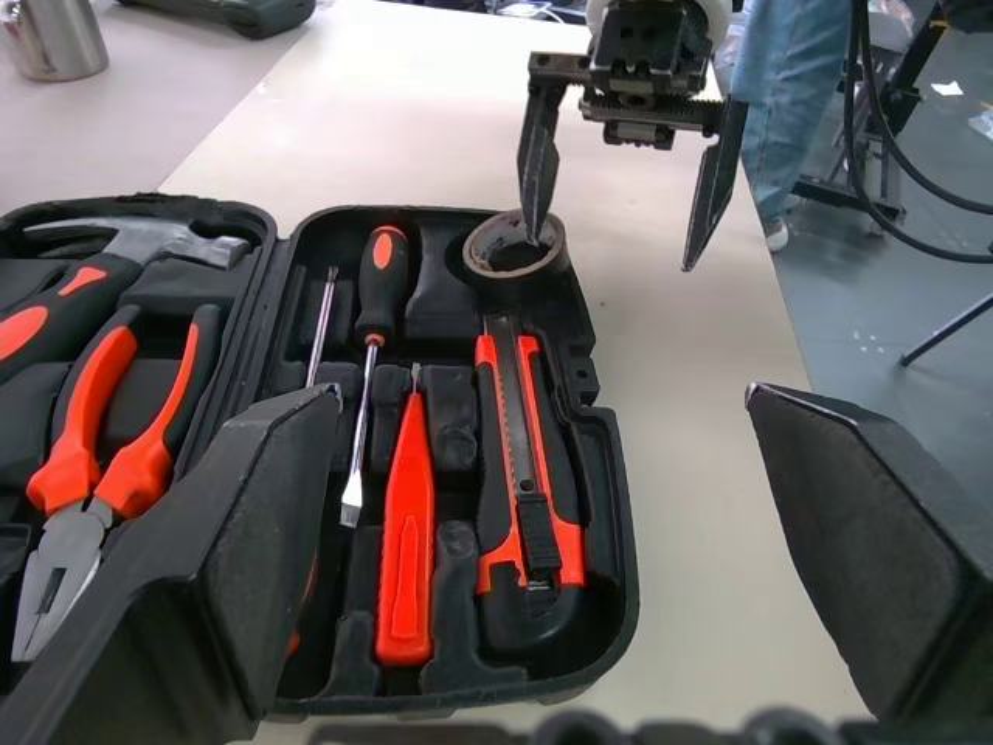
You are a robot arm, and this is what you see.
how wide would u say the orange-and-black utility knife near (532, 573) is
In centimetres, please. Just the number. 3.4
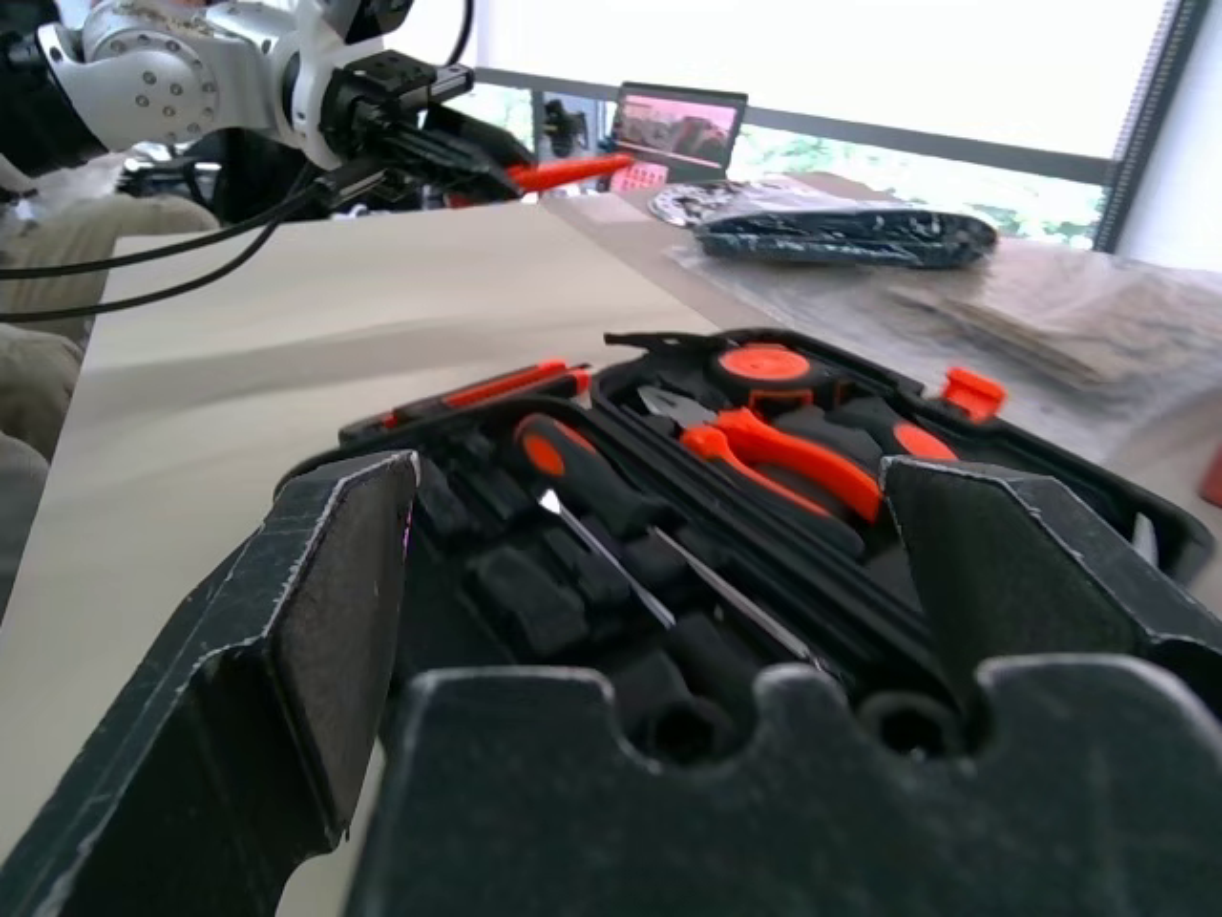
how wide would u say the black-and-orange handle near (554, 447) is
In centimetres, please. Just the number. 2.5
